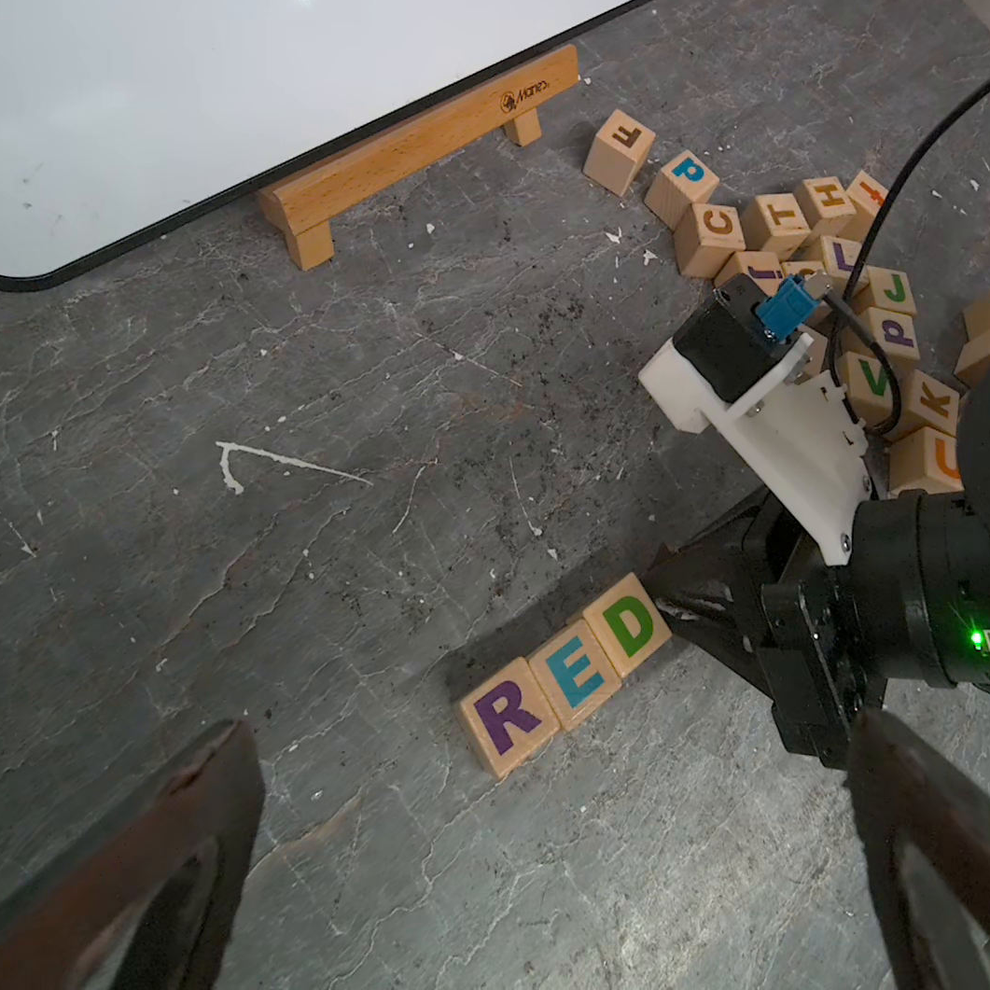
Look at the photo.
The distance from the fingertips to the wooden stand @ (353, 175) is 0.263 meters.
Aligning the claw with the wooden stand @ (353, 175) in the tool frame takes 0.092 meters left and 0.046 meters up.
